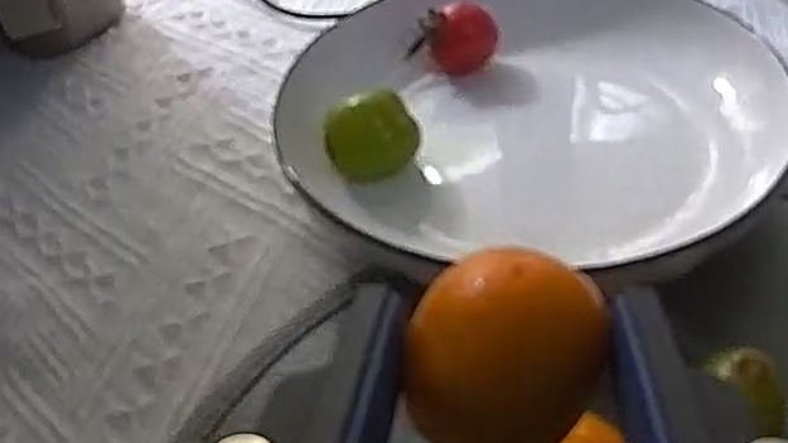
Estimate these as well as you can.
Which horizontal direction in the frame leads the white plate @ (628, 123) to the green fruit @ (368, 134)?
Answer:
Left
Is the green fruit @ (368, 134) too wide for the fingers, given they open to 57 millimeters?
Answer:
No
